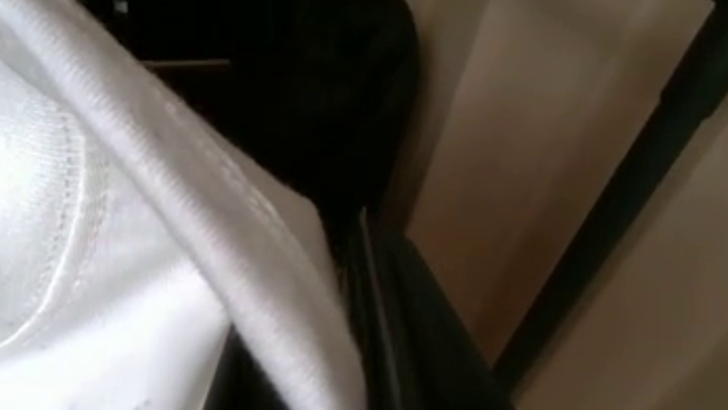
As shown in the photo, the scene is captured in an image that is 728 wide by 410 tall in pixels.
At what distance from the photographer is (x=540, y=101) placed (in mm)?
639

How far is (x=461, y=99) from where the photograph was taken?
0.68 meters

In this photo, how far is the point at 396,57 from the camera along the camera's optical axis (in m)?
0.55

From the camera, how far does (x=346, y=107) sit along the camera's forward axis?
551 millimetres

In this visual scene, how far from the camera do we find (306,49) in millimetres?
534

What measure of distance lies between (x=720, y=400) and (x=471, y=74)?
38.6 cm

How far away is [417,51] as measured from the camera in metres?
0.56

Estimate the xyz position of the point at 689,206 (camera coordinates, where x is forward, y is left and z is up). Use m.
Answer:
(0.574, -0.257, -0.002)

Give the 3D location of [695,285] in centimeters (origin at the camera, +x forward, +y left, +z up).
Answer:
(61.1, -28.2, -7.1)

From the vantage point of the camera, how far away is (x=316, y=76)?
539 mm

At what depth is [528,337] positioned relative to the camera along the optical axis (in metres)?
0.39

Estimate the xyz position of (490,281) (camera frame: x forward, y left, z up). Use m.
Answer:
(0.802, -0.144, -0.090)

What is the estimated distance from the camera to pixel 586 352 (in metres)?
0.71
